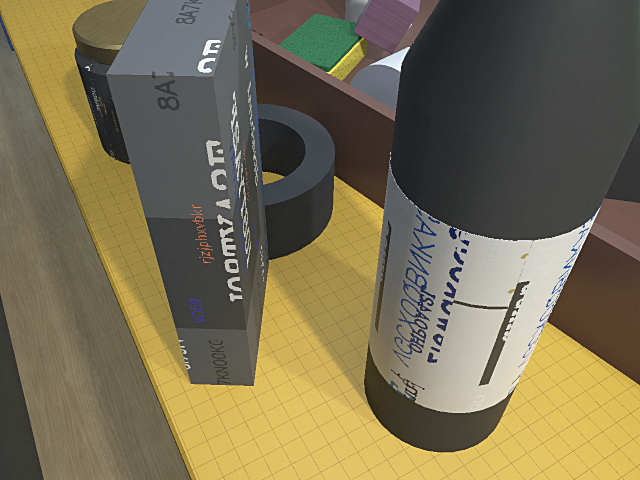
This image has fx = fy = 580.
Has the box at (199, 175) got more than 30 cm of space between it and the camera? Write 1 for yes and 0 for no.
0
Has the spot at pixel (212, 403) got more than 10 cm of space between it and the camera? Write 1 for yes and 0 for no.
1
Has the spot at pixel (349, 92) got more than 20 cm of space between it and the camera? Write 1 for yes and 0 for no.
1
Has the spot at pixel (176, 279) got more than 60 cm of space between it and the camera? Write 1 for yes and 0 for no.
0
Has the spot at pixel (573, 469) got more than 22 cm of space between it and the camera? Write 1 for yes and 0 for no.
1
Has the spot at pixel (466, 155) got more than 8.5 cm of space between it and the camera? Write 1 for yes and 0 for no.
1
